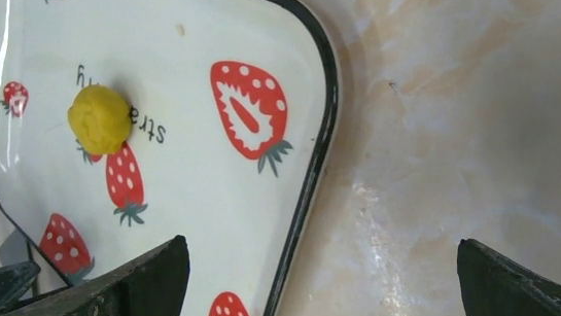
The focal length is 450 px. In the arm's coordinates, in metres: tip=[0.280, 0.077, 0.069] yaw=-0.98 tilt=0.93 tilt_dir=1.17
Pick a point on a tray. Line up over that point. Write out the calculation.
Tray: pixel (111, 13)
Where the gripper would land: (400, 219)
Gap right in the picture ~ -0.206 m
Gap up in the picture ~ 0.112 m
Picture right, in the arm's axes = (cos(yaw), sin(yaw)) = (cos(-0.98), sin(-0.98)) = (0.557, -0.830)
Picture up, in the arm's axes = (-sin(yaw), cos(yaw)) = (0.830, 0.557)
Move = gap right * picture right + gap up * picture up = -0.206 * (0.557, -0.830) + 0.112 * (0.830, 0.557) = (-0.022, 0.233) m
Target = tip + move = (0.280, 0.077) + (-0.022, 0.233) = (0.258, 0.310) m
Distance to move = sqrt((-0.022)**2 + 0.233**2) = 0.234 m
Lined up before moving (within 0.02 m)? 0.234 >= 0.02, so no
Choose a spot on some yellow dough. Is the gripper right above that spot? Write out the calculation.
Yellow dough: pixel (99, 120)
Where the gripper would land: (400, 219)
Gap right in the picture ~ -0.199 m
Gap up in the picture ~ 0.042 m
Picture right, in the arm's axes = (cos(yaw), sin(yaw)) = (cos(-0.98), sin(-0.98)) = (0.557, -0.830)
Picture up, in the arm's axes = (-sin(yaw), cos(yaw)) = (0.830, 0.557)
Move = gap right * picture right + gap up * picture up = -0.199 * (0.557, -0.830) + 0.042 * (0.830, 0.557) = (-0.076, 0.189) m
Target = tip + move = (0.280, 0.077) + (-0.076, 0.189) = (0.204, 0.266) m
Distance to move = sqrt((-0.076)**2 + 0.189**2) = 0.204 m
Lined up (within 0.02 m)? 0.204 >= 0.02, so no
